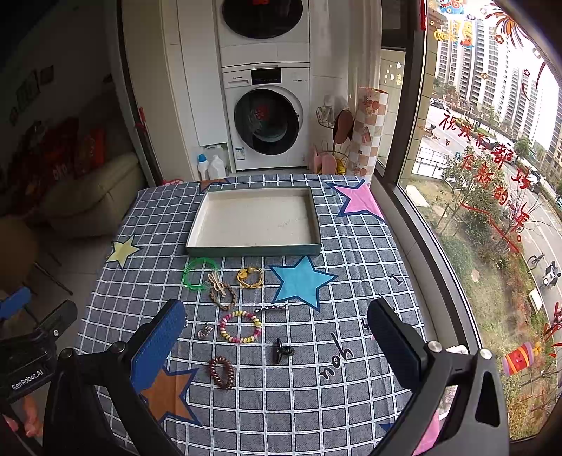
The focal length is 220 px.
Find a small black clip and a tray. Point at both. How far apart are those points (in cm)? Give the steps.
Small black clip: at (281, 350), depth ≈ 31.7 cm
Tray: at (276, 220), depth ≈ 52.5 cm
Difference in the image plane ≈ 22.5 cm
Depth difference = 52.5 - 31.7 = 20.8 cm
Total distance = √(difference in the image plane² + depth difference²) = √(22.5² + 20.8²) = 30.6 cm
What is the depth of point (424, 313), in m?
0.87
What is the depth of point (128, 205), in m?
1.23
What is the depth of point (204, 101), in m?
1.25
